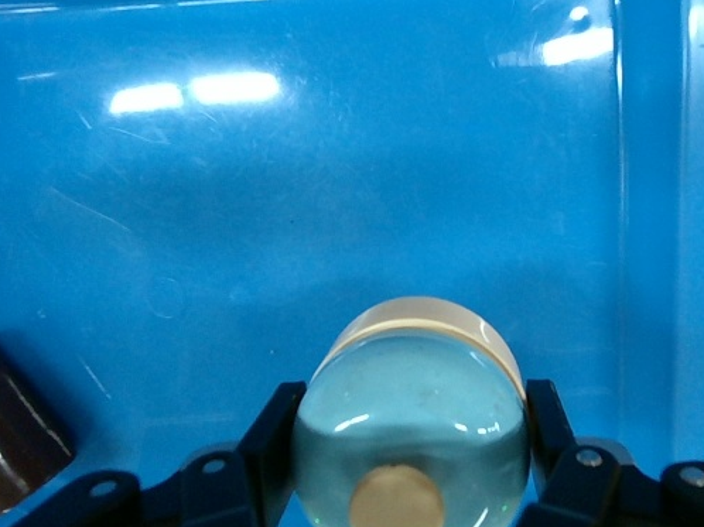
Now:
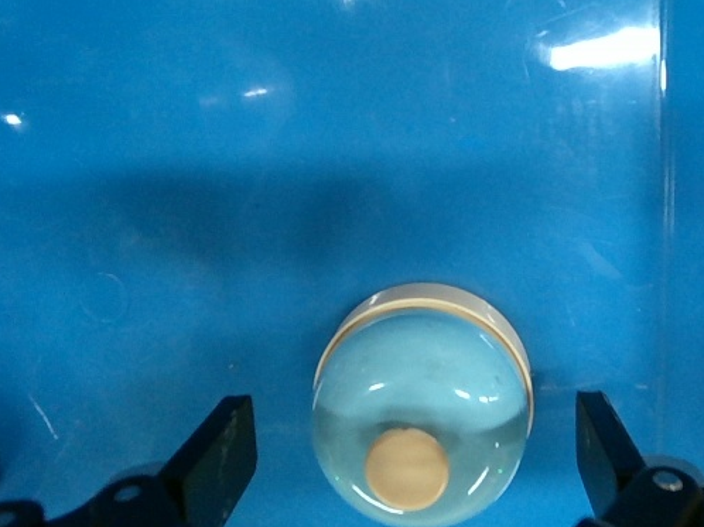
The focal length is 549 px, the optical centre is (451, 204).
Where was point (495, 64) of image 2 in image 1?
[481, 79]
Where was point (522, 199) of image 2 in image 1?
[505, 189]
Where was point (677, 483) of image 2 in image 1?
on the gripper
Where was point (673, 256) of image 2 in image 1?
[627, 233]
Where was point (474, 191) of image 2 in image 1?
[465, 183]
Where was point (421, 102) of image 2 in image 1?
[421, 111]
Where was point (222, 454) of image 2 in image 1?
on the gripper
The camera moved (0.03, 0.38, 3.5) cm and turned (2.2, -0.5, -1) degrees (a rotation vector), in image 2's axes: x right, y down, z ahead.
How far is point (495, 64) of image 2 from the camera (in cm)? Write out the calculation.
Match in image 1: (481, 79)
Lens distortion: small
With the camera's turn undone = (481, 79) rotated by (-2.2, 0.5, 1) degrees = (488, 102)
Parallax in y = 102 - 64 = 38 px
Pixels from centre = 102 - 204 = -102 px
Depth = (focal length * move down - pixels from centre * move ahead) / parallax = (549 * 0.38 - (-102) * 3.5) / 38 = (208.62 - (-357)) / 38 = 565.62 / 38 = 14.9 cm
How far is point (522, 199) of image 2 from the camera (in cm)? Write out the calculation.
Match in image 1: (505, 189)
Lens distortion: small
With the camera's turn undone = (505, 189) rotated by (-2.2, 0.5, 1) degrees = (510, 211)
Parallax in x = 510 - 522 = -12 px
Pixels from centre = 510 - 451 = 59 px
Depth = (focal length * move right - pixels from centre * move ahead) / parallax = (549 * 0.03 - 59 * 3.5) / (-12) = (16.47 - 206.5) / (-12) = -190.03 / (-12) = 15.8 cm
